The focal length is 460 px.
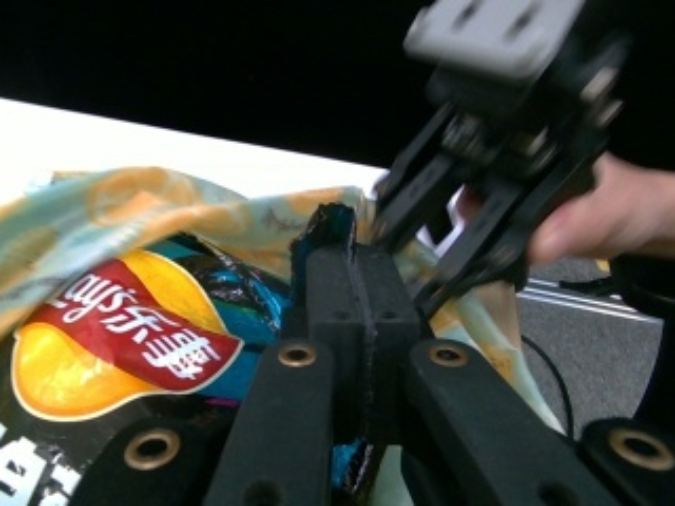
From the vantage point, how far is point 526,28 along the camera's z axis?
0.165m

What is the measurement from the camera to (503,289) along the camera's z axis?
336mm

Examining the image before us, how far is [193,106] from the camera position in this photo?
1.266 m

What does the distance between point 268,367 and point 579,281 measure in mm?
1504

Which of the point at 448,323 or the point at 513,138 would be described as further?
the point at 448,323

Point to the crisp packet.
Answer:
(119, 348)

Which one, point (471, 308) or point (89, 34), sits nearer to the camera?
point (471, 308)

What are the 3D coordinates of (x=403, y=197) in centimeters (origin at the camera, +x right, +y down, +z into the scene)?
(3.1, -2.7, 22.3)

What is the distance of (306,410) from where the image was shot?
0.061 meters

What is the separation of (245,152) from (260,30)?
2.703 ft

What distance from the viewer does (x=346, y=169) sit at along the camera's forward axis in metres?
0.415

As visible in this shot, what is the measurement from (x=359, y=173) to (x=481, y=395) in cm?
35.5

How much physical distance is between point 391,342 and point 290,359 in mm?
21

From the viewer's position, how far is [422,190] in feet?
0.723

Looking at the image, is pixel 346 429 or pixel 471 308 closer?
pixel 346 429

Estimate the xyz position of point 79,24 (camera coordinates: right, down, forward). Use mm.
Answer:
(-676, -600, 1141)

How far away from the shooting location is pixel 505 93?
0.181 m

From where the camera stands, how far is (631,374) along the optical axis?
1168mm
